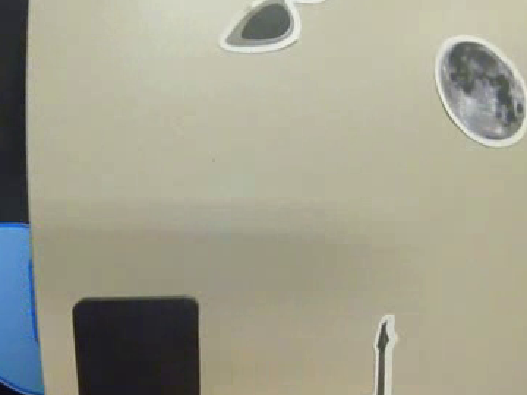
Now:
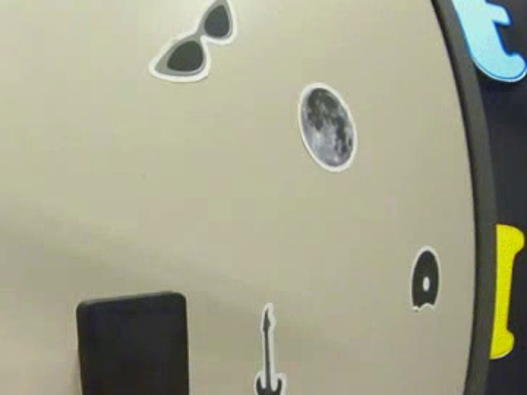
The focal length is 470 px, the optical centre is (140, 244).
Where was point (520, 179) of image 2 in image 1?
out of view
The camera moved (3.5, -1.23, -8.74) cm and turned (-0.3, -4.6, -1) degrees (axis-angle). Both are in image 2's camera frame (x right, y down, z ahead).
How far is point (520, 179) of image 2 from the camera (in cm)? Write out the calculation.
Match in image 1: out of view, so can't triangulate
Estimated depth ~ 50.8 cm
